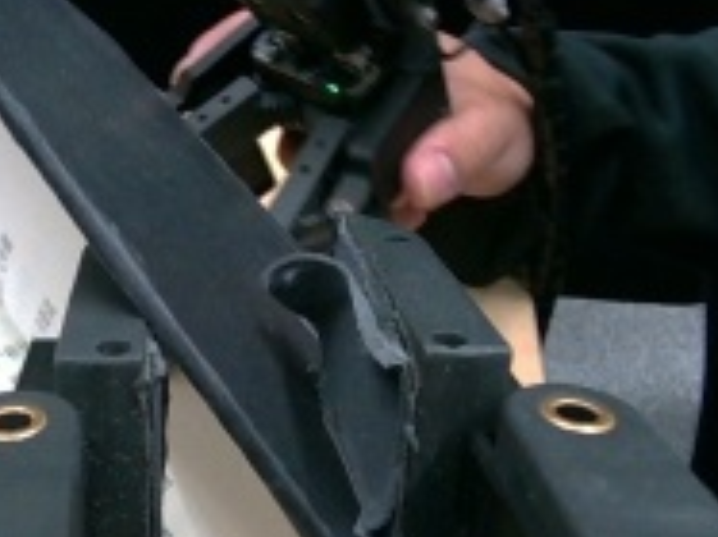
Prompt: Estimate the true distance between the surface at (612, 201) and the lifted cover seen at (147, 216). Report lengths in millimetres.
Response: approx. 309 millimetres

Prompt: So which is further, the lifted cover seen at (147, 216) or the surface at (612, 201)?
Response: the surface at (612, 201)

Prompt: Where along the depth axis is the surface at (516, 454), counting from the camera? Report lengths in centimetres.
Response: approx. 7.7 centimetres

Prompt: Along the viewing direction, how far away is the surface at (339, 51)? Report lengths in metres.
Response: approx. 0.273 metres

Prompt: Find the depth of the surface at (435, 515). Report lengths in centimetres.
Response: approx. 8.8 centimetres

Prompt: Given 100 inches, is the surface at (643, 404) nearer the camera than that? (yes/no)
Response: yes

